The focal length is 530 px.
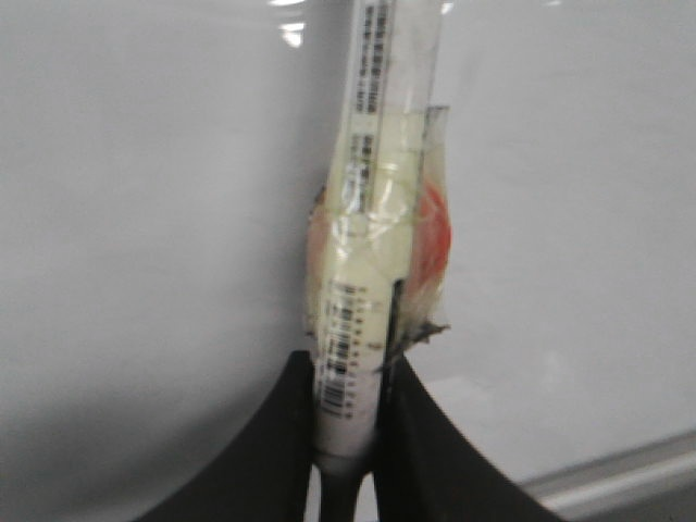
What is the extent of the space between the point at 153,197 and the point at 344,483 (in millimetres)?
78

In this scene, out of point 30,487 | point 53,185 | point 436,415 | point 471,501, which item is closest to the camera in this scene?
point 471,501

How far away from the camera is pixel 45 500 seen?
14.6 cm

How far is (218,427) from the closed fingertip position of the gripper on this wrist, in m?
0.053

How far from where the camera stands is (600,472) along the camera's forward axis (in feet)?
0.621

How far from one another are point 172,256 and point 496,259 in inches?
3.52

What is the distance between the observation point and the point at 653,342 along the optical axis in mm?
178

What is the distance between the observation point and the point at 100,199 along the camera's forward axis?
0.417ft

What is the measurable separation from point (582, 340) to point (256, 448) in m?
0.129

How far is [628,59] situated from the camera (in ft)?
0.479

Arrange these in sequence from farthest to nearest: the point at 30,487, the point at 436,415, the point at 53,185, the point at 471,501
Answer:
the point at 30,487 > the point at 53,185 > the point at 436,415 > the point at 471,501

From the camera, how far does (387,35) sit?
86mm

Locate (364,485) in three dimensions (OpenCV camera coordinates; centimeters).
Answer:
(0.5, 7.1, 15.5)

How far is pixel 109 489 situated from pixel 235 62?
4.69 inches

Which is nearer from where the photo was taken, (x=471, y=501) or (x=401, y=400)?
(x=471, y=501)

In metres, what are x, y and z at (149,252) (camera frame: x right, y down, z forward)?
(-0.049, 0.003, 0.133)

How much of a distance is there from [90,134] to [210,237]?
1.39 inches

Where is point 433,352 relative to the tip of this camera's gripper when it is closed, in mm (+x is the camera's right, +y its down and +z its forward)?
(26, 1, 44)

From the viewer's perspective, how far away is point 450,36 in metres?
0.134

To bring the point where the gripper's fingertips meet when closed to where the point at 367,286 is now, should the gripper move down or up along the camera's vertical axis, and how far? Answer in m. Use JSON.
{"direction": "up", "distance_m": 0.025}

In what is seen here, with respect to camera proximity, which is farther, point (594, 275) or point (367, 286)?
point (594, 275)

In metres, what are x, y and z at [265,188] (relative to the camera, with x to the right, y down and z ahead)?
(-0.021, -0.013, 0.133)

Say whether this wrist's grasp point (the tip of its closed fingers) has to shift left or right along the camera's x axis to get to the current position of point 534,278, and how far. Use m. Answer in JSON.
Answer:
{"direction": "right", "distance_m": 0.056}

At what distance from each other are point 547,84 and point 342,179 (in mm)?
80

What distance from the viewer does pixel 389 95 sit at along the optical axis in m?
0.087

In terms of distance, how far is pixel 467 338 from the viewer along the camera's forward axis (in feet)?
0.531
